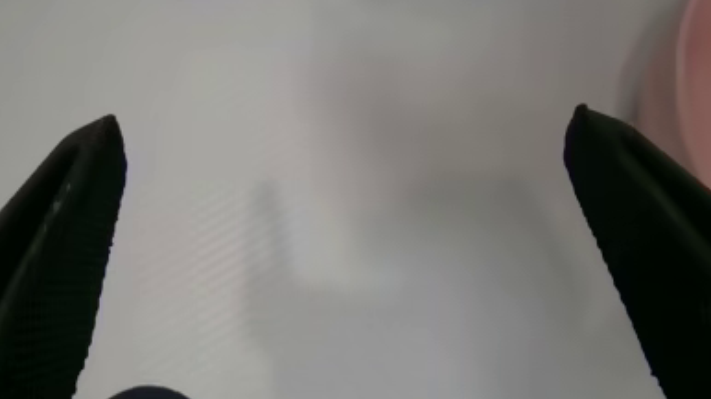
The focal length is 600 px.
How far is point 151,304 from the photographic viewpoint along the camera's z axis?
0.806 ft

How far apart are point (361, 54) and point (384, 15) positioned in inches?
0.85

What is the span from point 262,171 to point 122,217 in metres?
0.063

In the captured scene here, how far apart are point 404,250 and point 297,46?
0.336 ft

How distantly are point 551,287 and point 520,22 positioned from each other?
0.389ft

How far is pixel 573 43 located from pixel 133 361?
0.779ft

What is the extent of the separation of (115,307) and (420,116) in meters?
0.155

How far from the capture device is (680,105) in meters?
0.204

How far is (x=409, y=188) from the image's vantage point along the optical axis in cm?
26.1

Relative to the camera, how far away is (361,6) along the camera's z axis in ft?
0.886

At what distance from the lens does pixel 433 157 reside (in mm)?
264

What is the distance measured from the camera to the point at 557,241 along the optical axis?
10.37 inches

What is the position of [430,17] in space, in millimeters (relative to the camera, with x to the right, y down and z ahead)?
(34, -84, 272)

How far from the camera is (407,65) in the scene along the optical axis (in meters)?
0.268

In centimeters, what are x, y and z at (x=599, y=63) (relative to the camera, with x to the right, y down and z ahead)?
(11.0, -6.2, 27.5)

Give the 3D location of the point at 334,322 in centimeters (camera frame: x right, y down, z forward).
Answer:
(-0.9, 5.1, 25.1)

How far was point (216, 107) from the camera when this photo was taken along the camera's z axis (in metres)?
0.258

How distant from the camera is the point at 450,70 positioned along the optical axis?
0.884 feet
